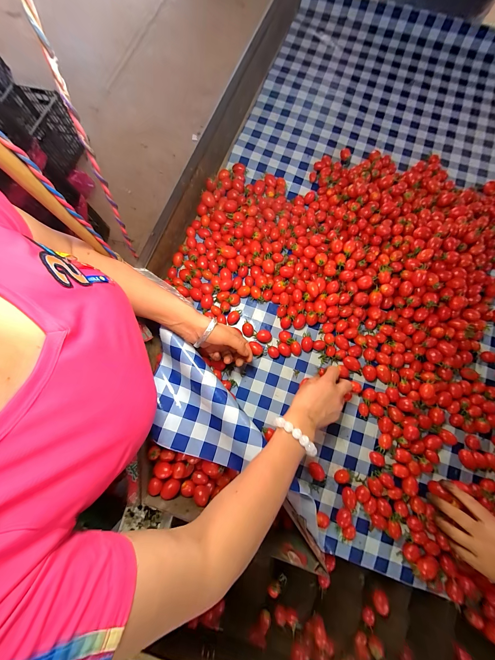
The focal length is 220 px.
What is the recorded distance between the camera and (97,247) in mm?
338

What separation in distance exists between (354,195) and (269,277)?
0.291m

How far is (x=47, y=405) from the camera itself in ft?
0.604

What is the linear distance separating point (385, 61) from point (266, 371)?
0.999 m

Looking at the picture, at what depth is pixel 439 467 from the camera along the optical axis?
0.448 m

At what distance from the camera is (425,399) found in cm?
44.8

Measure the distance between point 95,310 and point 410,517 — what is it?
2.070 feet

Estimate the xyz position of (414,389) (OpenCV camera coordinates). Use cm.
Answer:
(34.5, 12.2, 46.4)

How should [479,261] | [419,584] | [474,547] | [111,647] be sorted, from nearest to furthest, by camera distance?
[111,647]
[474,547]
[419,584]
[479,261]

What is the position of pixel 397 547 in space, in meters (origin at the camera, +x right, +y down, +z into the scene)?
(0.282, 0.408, 0.419)

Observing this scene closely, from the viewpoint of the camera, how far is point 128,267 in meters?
0.371

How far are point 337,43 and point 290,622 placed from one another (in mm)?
1491

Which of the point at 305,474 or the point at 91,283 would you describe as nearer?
the point at 91,283

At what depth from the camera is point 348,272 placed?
475 mm

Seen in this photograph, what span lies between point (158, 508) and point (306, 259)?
1.771ft

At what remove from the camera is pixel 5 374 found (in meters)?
0.163

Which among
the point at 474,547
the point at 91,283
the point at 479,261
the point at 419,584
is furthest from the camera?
the point at 479,261

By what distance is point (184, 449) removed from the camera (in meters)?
0.373

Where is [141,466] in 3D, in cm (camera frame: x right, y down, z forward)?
(-17.1, 22.0, 36.1)

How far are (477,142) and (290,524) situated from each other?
3.436 ft

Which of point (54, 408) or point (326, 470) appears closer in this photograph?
point (54, 408)

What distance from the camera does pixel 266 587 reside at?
0.453m

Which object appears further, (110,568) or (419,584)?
(419,584)
